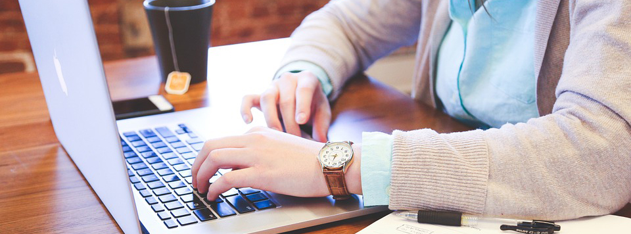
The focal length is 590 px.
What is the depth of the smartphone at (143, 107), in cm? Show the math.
Edges: (113, 111), (170, 103)
Physical size across the line of sight ≈ 9.9 cm
Apparent size = √((170 - 113)² + (111 - 103)²) = 58 px
Depth = focal length × physical size / apparent size = 590 × 9.9 / 58 = 100.7 cm
